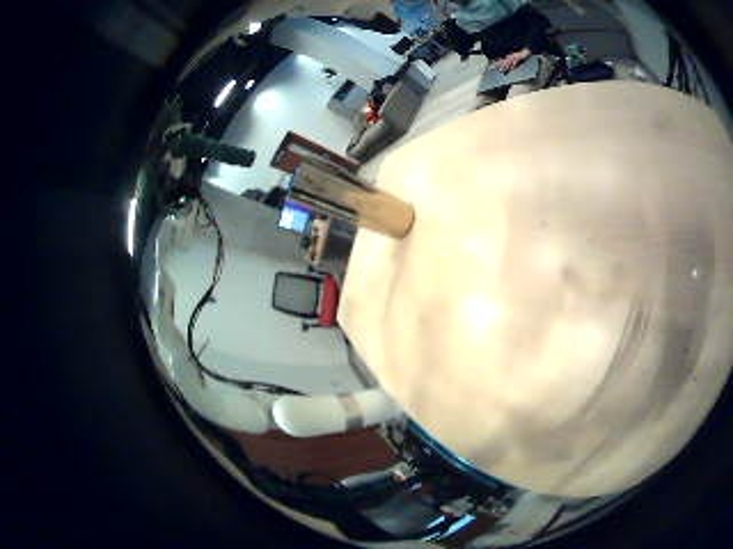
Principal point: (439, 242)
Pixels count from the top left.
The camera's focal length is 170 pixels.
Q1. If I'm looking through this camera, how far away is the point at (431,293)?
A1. 0.32 m

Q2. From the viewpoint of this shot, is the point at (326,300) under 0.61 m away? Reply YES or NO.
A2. NO

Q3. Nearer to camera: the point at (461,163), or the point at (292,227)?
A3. The point at (461,163)

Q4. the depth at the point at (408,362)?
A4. 0.31 m

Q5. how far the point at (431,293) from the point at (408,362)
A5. 0.16 m

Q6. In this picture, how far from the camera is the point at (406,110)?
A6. 2.31 m

